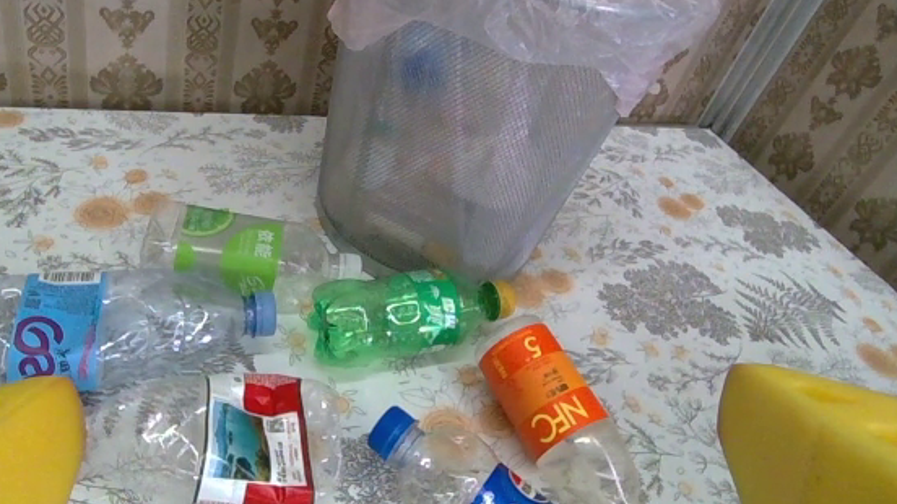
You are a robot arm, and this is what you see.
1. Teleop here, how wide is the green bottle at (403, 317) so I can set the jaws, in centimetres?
5.7 cm
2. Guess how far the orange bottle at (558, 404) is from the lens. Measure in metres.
0.408 m
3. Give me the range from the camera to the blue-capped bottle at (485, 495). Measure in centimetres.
34.4 cm
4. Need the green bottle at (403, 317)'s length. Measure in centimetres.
15.0 cm
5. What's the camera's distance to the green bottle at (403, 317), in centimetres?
44.5 cm
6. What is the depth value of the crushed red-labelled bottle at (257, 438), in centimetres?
36.5 cm
